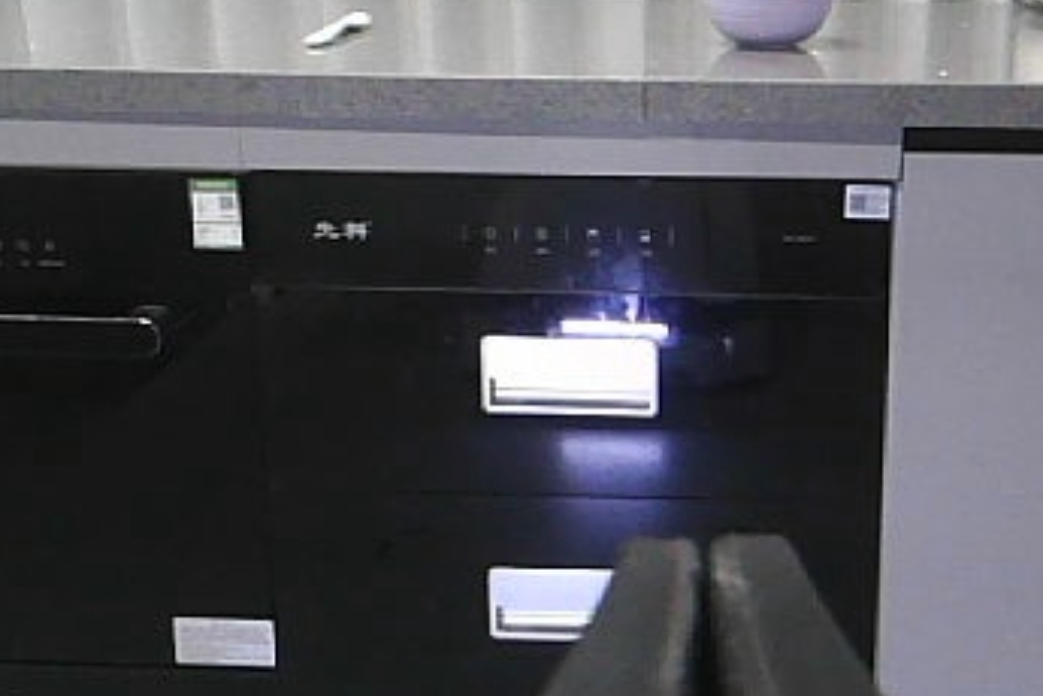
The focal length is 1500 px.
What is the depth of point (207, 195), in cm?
134.5
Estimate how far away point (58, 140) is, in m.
1.337
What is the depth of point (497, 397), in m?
1.391
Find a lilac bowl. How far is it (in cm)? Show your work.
Position in the image: (754, 10)
Endpoints: (708, 13), (826, 13)
Size in the image = 826 − 708 = 118 px
True size ≈ 11.3 cm
Distance = focal length × true size ÷ size in the image = 1500 × 11.3 ÷ 118 = 143.6 cm
